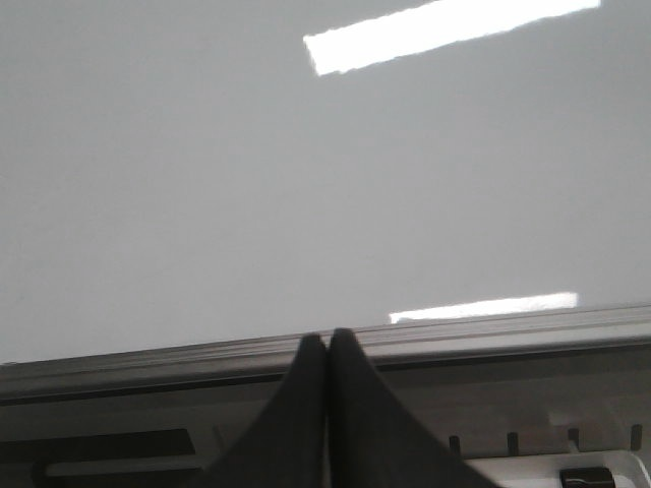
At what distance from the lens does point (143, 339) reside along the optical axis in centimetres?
31.5

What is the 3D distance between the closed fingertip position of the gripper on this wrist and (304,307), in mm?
181

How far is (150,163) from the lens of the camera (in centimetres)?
33.5

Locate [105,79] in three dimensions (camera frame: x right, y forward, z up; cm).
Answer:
(-15.8, 35.4, 10.8)

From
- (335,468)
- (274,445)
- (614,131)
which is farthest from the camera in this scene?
(614,131)

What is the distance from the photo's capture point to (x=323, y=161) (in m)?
0.310

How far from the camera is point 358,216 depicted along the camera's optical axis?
0.300 metres

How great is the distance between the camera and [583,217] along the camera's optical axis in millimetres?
275

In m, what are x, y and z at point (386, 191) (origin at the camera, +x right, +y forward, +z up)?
(0.034, 0.299, 0.025)

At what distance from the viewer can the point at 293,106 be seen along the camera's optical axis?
0.321m

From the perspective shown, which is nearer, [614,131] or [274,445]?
[274,445]

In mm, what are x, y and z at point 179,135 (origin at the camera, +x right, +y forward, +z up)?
(-100, 334, 65)

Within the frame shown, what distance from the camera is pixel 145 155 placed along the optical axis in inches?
13.26

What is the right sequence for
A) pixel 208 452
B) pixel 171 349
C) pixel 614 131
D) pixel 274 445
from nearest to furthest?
1. pixel 274 445
2. pixel 614 131
3. pixel 171 349
4. pixel 208 452

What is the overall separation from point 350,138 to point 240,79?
0.087 metres

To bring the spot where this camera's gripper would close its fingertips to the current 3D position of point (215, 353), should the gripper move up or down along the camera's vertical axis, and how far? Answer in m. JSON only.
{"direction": "down", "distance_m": 0.041}

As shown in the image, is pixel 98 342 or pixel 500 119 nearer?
pixel 500 119

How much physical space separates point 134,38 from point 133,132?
70 millimetres

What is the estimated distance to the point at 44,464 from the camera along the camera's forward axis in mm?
411

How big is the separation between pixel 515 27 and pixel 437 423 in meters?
0.265

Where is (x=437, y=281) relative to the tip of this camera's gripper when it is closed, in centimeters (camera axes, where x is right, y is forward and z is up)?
(6.1, 16.7, 0.5)

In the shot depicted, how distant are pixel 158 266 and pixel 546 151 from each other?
9.67 inches

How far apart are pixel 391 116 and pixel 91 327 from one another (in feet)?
0.765

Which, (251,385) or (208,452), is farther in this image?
(208,452)

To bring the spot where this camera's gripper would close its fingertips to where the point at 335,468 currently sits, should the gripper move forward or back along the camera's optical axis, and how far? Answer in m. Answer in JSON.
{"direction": "back", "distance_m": 0.023}

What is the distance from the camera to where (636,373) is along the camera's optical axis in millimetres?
283
